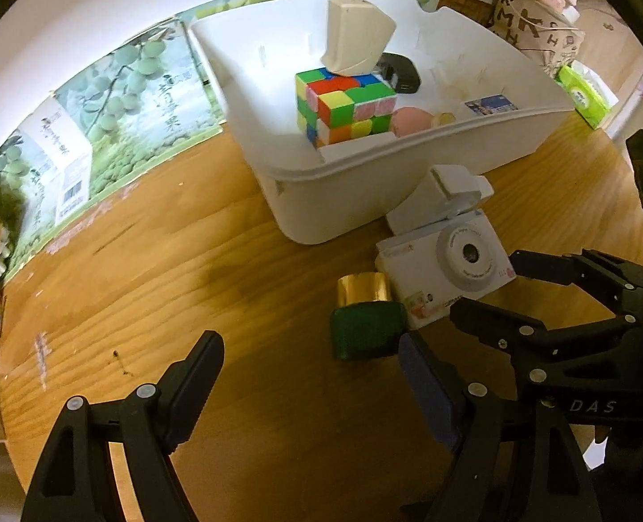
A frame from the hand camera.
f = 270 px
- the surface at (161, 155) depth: 0.21 m.
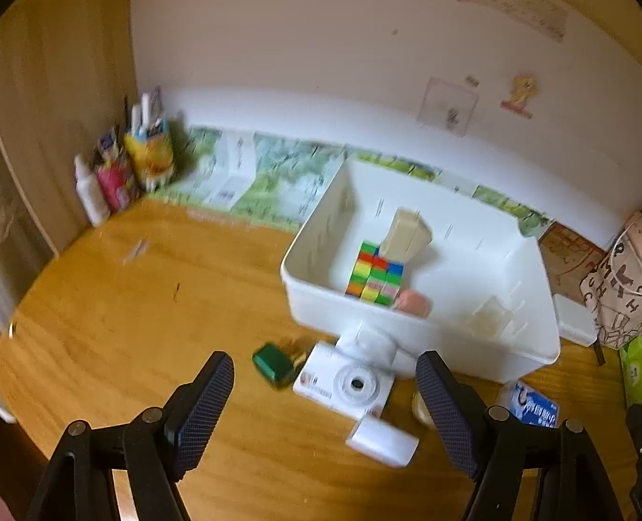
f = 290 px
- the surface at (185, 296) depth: 0.33 m.
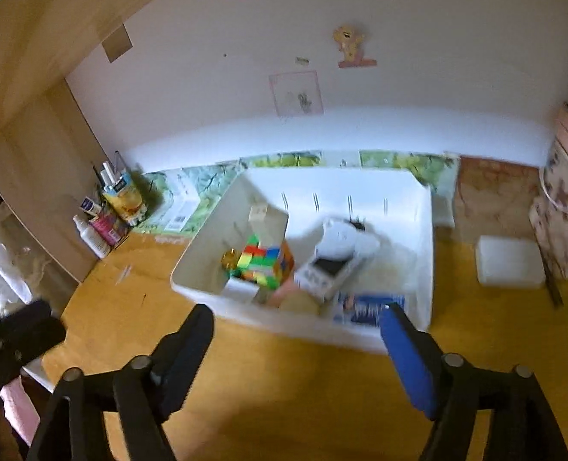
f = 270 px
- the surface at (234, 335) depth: 0.34 m.
